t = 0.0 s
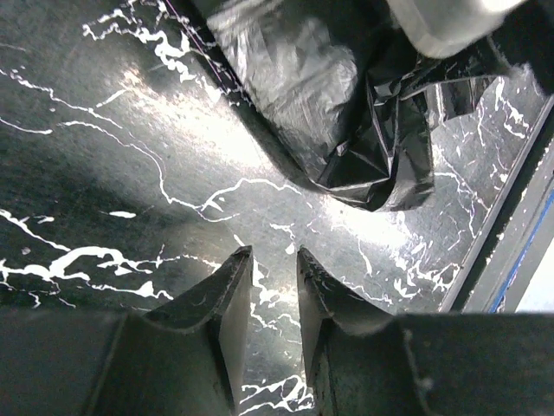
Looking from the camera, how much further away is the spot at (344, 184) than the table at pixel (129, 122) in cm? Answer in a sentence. The depth of the spot at (344, 184) exceeds that of the table at pixel (129, 122) by 4.9cm.
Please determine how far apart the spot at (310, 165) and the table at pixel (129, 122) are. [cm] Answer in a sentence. Going straight from the spot at (310, 165) to the table at pixel (129, 122) covers 9.3cm.
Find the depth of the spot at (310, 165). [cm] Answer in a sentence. The image puts the spot at (310, 165) at a depth of 18.5cm.
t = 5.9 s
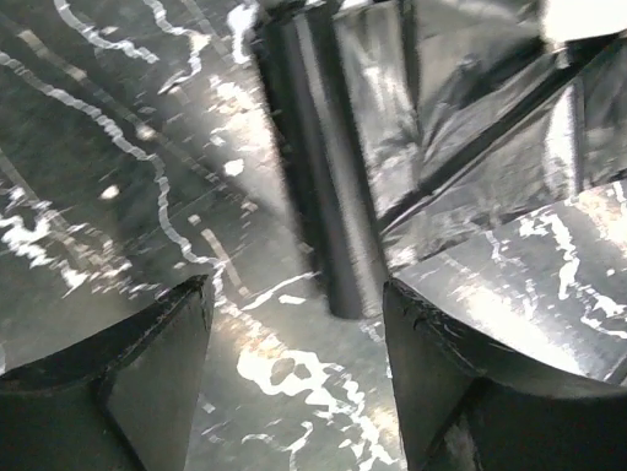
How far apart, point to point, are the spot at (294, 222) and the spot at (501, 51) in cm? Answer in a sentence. Going straight from the spot at (294, 222) to the spot at (501, 51) covers 12.1cm.
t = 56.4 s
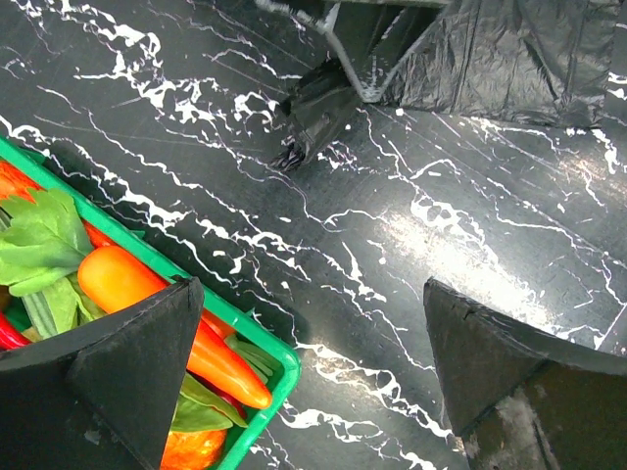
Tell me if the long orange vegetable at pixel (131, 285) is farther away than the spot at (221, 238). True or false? False.
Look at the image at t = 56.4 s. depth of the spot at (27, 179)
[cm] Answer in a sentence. In camera coordinates, the spot at (27, 179) has a depth of 31.7cm.
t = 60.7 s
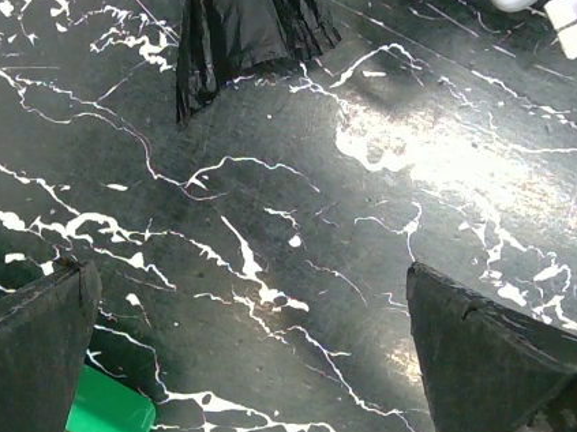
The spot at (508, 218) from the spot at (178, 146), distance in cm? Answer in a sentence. The vector from the spot at (508, 218) to the spot at (178, 146) has a length of 16.8cm.
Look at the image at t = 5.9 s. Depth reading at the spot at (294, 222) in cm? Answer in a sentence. Measured from the camera, the spot at (294, 222) is 20.7cm away.
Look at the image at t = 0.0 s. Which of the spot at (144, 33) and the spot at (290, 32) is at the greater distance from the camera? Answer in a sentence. Of the spot at (144, 33) and the spot at (290, 32), the more distant from the viewpoint is the spot at (290, 32).
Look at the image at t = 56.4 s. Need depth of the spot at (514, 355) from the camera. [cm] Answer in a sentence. From where the picture was taken, the spot at (514, 355) is about 8.4cm away.
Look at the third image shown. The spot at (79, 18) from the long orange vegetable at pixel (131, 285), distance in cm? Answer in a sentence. Going straight from the spot at (79, 18) to the long orange vegetable at pixel (131, 285) covers 28.8cm.
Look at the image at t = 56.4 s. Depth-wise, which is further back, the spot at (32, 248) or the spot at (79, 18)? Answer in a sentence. Of the spot at (32, 248) and the spot at (79, 18), the more remote from the camera is the spot at (79, 18).
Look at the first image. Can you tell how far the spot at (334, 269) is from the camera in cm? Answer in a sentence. The z-distance from the camera to the spot at (334, 269) is 22.7cm.
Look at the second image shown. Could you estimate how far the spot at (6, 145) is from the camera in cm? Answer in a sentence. Seen from the camera, the spot at (6, 145) lies at a depth of 16.7cm.
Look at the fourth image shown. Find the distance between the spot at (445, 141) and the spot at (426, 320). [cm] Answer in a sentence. From the spot at (445, 141) to the spot at (426, 320) it is 15.0cm.
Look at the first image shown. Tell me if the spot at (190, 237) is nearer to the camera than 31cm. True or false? True.
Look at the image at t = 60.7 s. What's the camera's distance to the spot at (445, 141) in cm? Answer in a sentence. Along the camera's viewing axis, the spot at (445, 141) is 26.5cm out.
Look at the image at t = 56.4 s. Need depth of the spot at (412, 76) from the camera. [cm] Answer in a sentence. From where the picture was taken, the spot at (412, 76) is about 34.9cm away.
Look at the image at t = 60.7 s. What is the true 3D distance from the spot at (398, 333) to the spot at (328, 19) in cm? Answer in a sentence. The estimated distance from the spot at (328, 19) to the spot at (398, 333) is 16.1cm.
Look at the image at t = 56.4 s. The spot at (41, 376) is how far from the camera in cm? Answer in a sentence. Along the camera's viewing axis, the spot at (41, 376) is 6.7cm out.
